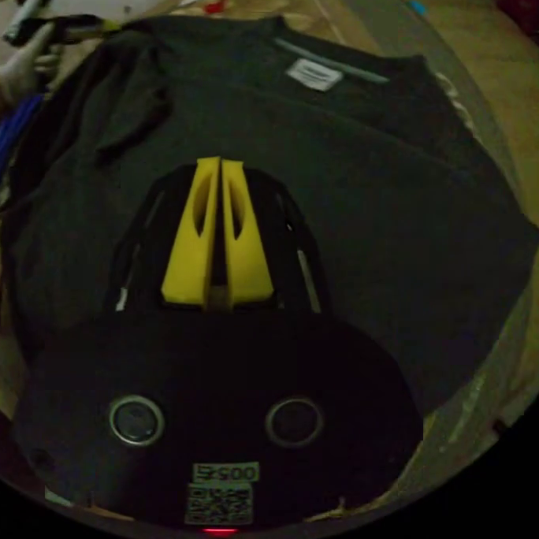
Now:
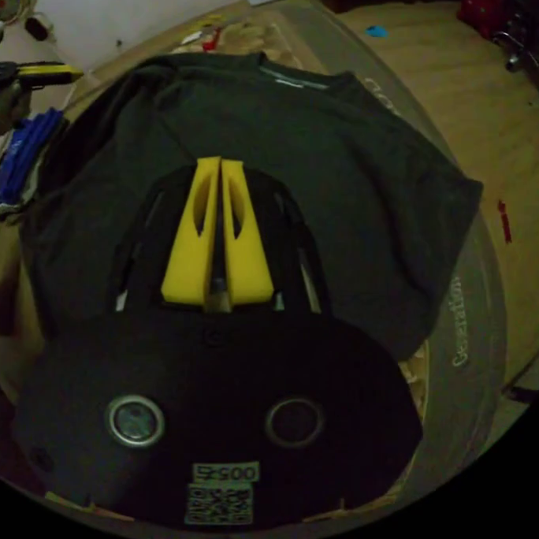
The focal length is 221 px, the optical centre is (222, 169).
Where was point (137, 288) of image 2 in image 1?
on the gripper
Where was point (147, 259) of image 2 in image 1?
on the gripper
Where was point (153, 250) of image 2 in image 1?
on the gripper
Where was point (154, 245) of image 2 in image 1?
on the gripper
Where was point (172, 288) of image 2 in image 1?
on the gripper
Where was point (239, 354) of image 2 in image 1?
on the gripper
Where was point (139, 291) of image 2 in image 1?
on the gripper
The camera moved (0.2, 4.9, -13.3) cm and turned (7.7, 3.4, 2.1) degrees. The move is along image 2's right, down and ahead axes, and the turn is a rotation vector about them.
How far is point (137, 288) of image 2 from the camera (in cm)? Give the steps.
Same point in image 1: it moves with the camera, so can't triangulate
Depth ≈ 6.0 cm
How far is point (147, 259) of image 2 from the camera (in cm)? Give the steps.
Same point in image 1: it moves with the camera, so can't triangulate
Depth ≈ 6.9 cm
